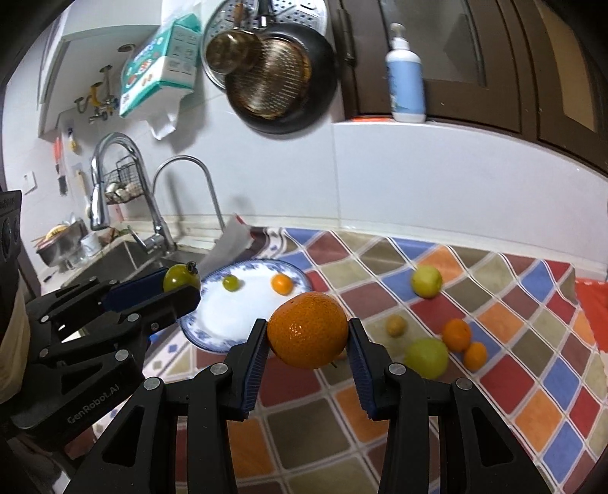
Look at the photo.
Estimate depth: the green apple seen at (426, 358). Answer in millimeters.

Approximately 200 millimeters.

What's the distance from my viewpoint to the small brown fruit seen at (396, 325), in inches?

Somewhere near 10.5 inches.

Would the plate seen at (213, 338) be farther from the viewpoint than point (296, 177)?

Nope.

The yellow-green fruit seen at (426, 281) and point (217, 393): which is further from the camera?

The yellow-green fruit seen at (426, 281) is deeper.

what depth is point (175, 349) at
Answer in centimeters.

Its depth is about 28.7 centimeters.

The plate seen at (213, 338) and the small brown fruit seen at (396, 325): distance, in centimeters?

Just about 24.2 centimeters.

